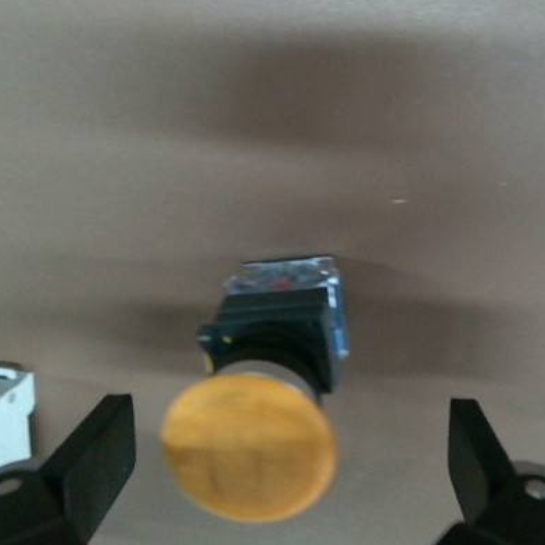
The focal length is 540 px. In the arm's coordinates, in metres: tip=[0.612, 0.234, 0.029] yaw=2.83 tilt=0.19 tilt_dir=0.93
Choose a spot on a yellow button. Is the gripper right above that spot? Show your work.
Yellow button: pixel (250, 451)
Spot straight below the gripper: (296, 412)
Gap right in the image ≈ -0.005 m
Gap up in the image ≈ 0.022 m, ignoring height (the point only appears below the landing spot because of the viewpoint)
Image right, in the arm's axes = (cos(yaw), sin(yaw)) = (cos(2.83), sin(2.83)) = (-0.952, 0.307)
Image up, in the arm's axes = (-sin(yaw), cos(yaw)) = (-0.307, -0.952)
Move = gap right * image right + gap up * image up = -0.005 * (-0.952, 0.307) + 0.022 * (-0.307, -0.952) = (-0.002, -0.022) m
Target = tip + move = (0.612, 0.234) + (-0.002, -0.022) = (0.610, 0.212) m
Length of the move = sqrt((-0.002)^2 + (-0.022)^2) = 0.022 m
Lined up (within 0.02 m)? 0.022 >= 0.02, so no
